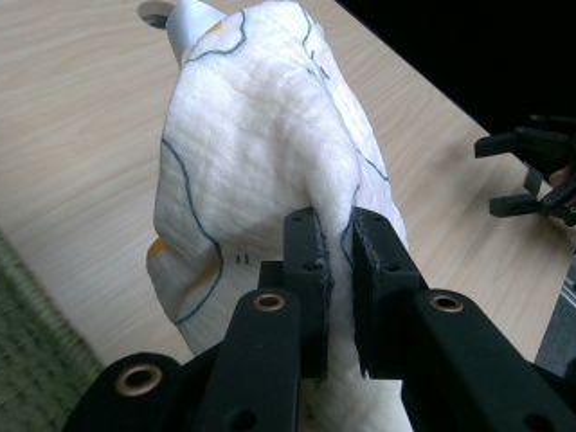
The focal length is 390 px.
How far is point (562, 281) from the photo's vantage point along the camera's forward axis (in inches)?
16.56

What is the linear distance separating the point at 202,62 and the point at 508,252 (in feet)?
1.334

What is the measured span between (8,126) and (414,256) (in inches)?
14.28

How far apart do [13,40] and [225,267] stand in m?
0.355

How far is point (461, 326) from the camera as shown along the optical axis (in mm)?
64

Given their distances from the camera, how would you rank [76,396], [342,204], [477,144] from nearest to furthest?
[342,204] < [76,396] < [477,144]

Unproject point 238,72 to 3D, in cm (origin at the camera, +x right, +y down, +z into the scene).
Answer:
(-1.5, -4.4, 12.1)

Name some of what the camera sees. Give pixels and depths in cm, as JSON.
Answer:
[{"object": "white cloth", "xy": [260, 153], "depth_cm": 11.7}]

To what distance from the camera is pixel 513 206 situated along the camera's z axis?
14.19 inches

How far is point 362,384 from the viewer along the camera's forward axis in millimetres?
93

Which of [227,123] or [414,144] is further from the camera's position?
[414,144]

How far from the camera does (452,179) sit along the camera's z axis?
0.448 m

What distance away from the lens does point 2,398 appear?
0.223 metres

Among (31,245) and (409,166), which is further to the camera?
(409,166)

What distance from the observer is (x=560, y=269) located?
16.93 inches

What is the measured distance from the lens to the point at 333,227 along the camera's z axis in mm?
102

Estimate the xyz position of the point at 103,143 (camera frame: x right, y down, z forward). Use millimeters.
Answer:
(-153, -60, 327)

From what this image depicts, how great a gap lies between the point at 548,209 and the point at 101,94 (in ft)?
1.373
